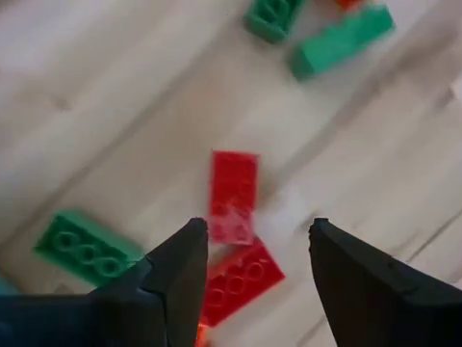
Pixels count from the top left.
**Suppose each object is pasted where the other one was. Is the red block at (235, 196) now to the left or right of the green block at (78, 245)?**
Left

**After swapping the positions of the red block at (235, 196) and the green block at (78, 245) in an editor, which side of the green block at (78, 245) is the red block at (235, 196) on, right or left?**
Left

